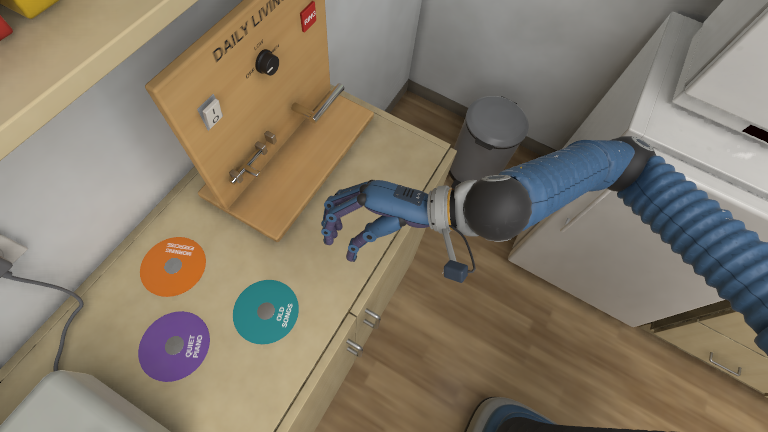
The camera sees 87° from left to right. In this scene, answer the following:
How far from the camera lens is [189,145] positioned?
0.624 metres

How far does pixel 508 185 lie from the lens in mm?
507

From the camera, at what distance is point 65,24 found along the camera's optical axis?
0.289 meters

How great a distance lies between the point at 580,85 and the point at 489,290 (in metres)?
0.887

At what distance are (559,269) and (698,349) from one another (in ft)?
1.819

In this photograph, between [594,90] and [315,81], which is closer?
[315,81]

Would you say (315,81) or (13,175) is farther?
(315,81)

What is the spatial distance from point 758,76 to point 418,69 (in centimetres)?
133.1

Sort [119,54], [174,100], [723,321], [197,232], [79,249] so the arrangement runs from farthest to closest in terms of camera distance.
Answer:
[723,321], [197,232], [79,249], [174,100], [119,54]

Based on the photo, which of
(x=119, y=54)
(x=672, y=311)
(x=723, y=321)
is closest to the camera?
(x=119, y=54)

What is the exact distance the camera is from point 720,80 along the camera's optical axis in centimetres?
91.5

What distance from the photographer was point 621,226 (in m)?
1.192

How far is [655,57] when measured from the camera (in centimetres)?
112.1

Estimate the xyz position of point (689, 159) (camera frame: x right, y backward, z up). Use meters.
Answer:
(0.735, -0.984, 0.136)

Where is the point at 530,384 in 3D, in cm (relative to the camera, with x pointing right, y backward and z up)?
(55.0, -153.7, -63.3)

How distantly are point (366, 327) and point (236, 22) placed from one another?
0.833 metres

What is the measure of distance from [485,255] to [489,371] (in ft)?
1.532

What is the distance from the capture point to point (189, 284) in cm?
77.0

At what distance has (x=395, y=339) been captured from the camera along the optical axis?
1.573 meters

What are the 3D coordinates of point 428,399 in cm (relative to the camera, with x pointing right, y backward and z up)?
(16.2, -149.0, -66.8)

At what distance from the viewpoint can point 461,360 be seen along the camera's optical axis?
1.557 m

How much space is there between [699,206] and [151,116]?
3.158 ft

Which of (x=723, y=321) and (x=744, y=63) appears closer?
(x=744, y=63)
